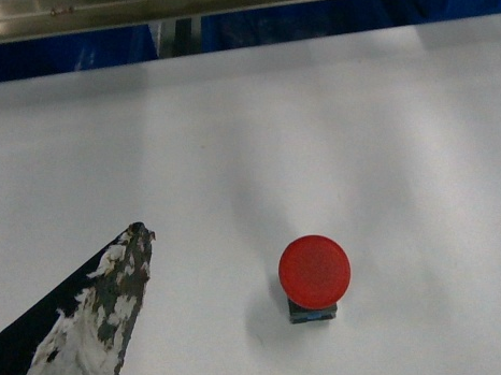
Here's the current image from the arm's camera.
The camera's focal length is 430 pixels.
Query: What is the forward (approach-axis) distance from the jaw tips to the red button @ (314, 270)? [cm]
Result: 8.5
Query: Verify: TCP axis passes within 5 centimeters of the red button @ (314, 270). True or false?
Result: False
